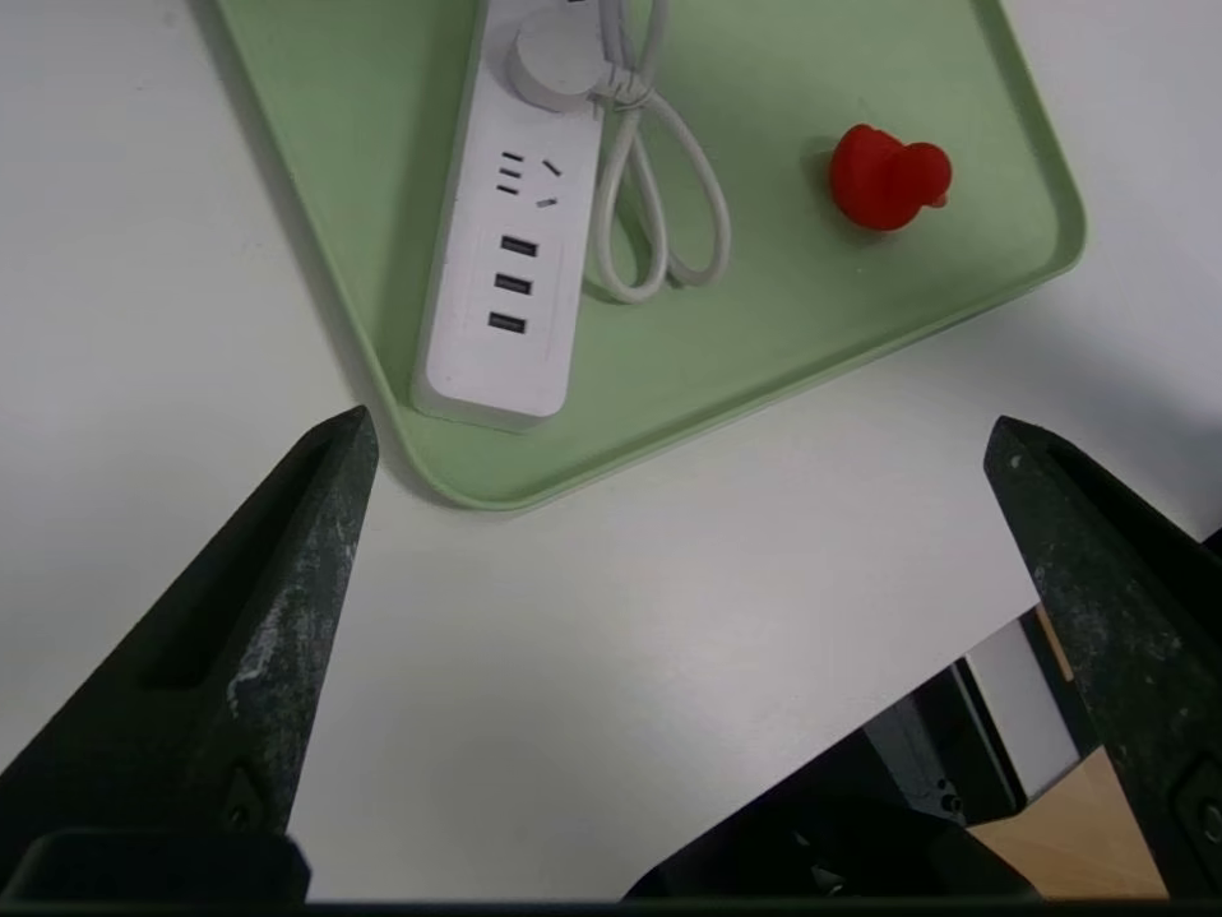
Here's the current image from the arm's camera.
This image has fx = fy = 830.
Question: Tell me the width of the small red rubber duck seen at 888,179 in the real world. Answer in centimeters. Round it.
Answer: My estimate is 5cm.

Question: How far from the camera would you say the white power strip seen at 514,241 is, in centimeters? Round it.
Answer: It's roughly 28cm from the lens.

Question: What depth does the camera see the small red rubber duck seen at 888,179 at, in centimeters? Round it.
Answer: Roughly 36cm from the viewpoint.

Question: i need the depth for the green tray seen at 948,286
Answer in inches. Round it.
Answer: Its depth is about 16in.

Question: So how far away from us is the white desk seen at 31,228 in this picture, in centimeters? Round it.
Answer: Approximately 25cm.

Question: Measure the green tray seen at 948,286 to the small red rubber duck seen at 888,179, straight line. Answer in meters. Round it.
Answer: About 0.07m.

